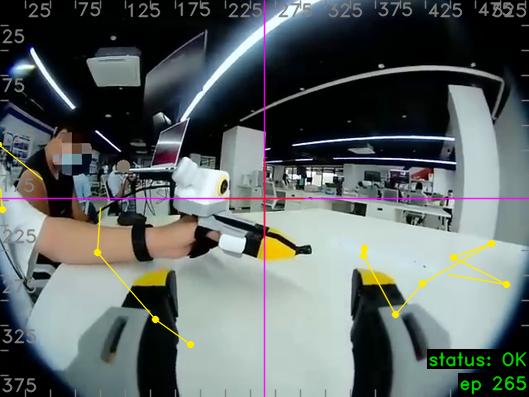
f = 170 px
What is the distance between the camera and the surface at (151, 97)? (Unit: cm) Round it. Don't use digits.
Seventy-nine centimetres.
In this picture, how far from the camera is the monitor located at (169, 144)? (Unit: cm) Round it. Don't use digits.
Seventy-seven centimetres.
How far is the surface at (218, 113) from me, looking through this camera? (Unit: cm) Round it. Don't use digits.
Four hundred sixteen centimetres.
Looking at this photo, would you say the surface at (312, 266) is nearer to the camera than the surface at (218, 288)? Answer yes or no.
No.
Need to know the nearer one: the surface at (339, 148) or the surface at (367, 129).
The surface at (367, 129).
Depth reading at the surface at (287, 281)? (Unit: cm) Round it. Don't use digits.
Twenty-four centimetres.
